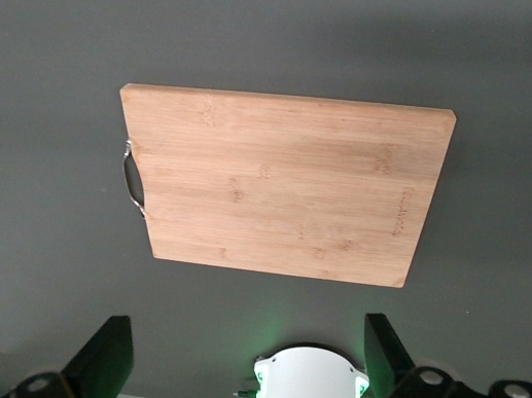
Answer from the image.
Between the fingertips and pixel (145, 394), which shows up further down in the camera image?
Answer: In the camera image, pixel (145, 394) appears further down.
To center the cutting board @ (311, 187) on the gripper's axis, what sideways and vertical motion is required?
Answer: Jog 50mm to the right and 40mm up.
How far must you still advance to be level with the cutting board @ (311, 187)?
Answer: Approximately 277mm.
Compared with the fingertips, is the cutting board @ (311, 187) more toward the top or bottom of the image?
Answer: The cutting board @ (311, 187) is nearer the top of the image than the fingertips.
